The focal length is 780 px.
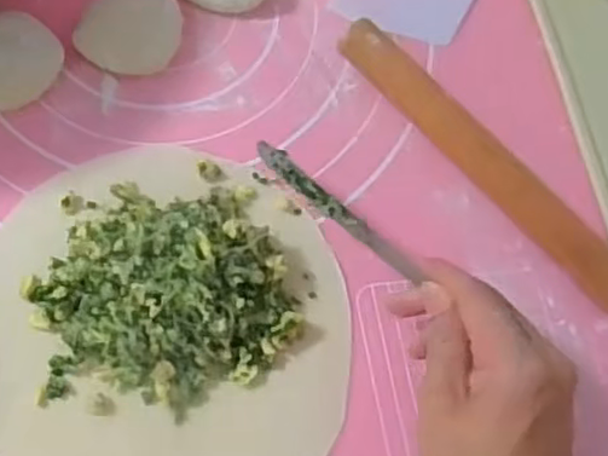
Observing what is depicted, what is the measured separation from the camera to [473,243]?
1.504 ft

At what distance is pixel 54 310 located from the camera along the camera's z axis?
0.390 meters

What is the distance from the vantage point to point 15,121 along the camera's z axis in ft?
1.426

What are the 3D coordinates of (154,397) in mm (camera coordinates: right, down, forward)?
(-78, 85, 390)

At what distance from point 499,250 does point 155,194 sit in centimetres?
19.6

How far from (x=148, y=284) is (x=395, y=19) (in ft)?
0.798

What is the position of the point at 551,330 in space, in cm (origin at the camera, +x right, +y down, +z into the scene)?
(12.9, 5.4, 44.9)

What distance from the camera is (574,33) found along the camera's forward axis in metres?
0.518

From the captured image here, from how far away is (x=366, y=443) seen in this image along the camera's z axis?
0.408 meters

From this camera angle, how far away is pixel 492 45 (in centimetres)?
50.8

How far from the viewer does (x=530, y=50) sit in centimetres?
50.9

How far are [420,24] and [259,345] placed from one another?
23.7 cm

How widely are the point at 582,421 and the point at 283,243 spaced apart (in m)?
0.178

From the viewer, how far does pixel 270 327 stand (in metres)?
0.404

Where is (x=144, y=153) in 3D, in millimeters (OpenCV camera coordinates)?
(-95, -44, 442)

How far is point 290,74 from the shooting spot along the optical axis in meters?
0.477
